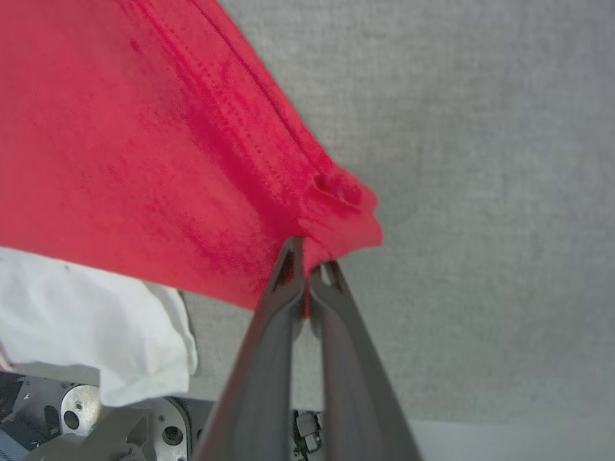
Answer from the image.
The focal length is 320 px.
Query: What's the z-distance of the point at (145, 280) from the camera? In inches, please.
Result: 5.5 inches
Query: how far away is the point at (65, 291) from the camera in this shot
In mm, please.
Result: 143 millimeters
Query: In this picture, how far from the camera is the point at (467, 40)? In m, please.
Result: 0.105 meters
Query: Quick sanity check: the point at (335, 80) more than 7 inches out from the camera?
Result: no
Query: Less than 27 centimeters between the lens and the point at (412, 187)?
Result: yes
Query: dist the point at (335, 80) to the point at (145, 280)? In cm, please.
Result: 11.6 centimeters
